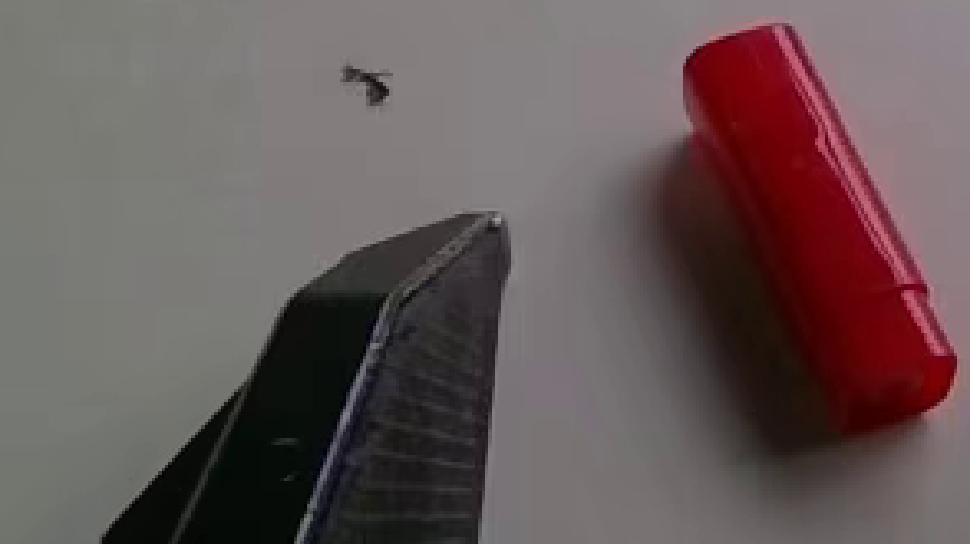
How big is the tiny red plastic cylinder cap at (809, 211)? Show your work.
Actual size ≈ 3.3 cm
Edges: (723, 38), (912, 416)
Size in the image = √((912 - 723)² + (416 - 38)²) = 423 px
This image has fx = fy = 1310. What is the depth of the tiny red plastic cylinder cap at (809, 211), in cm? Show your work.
Depth = focal length · actual size / size in the image = 1310 · 3.3 / 423 = 10.2 cm
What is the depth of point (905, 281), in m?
0.095
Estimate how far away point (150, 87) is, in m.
0.120
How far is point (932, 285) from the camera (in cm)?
10.4
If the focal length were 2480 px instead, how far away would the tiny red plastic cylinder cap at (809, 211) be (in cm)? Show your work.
Depth = focal length · actual size / size in the image = 2480 · 3.3 / 423 = 19.3 cm
